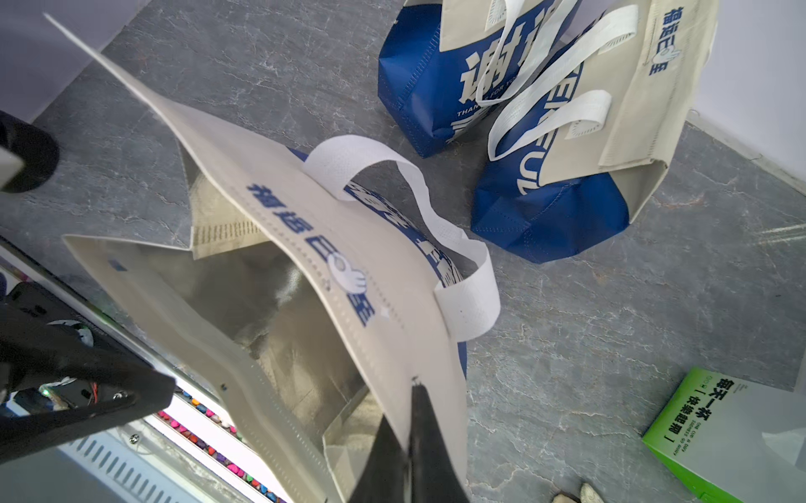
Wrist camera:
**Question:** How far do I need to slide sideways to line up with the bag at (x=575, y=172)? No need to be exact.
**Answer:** Right by 5 inches

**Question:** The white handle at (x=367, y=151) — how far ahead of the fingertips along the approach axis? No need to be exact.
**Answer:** 3 inches

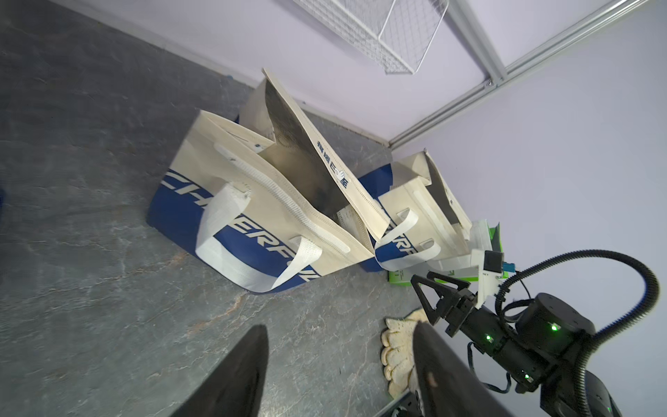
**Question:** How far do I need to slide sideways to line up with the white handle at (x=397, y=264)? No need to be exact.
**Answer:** Right by 5 inches

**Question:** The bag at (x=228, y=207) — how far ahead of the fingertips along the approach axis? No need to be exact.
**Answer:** 5 inches

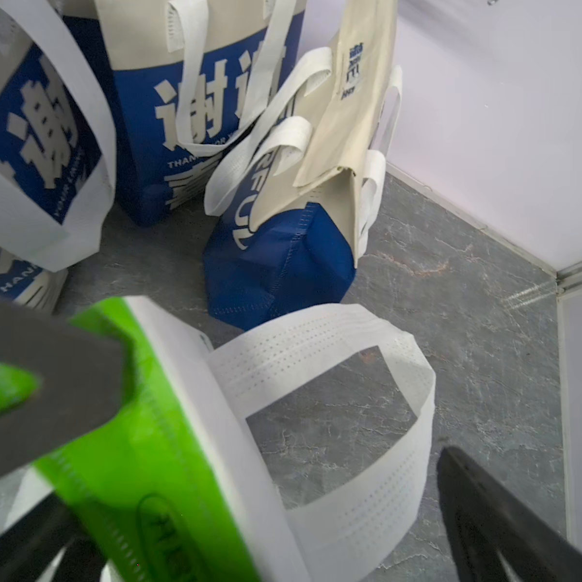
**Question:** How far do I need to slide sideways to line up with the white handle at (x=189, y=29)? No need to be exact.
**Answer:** Left by 2 inches

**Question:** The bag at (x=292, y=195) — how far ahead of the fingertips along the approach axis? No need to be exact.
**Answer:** 5 inches

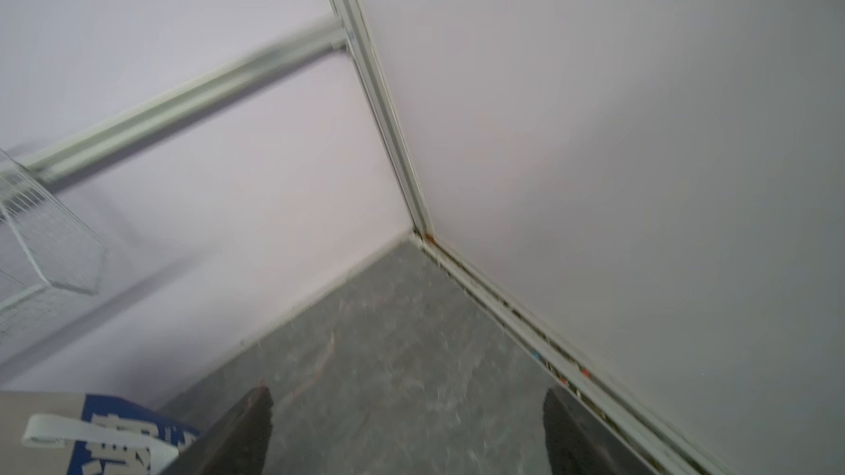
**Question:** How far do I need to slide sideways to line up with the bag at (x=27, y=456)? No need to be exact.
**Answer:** Left by 13 inches

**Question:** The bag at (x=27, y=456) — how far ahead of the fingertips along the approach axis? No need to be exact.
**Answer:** 4 inches

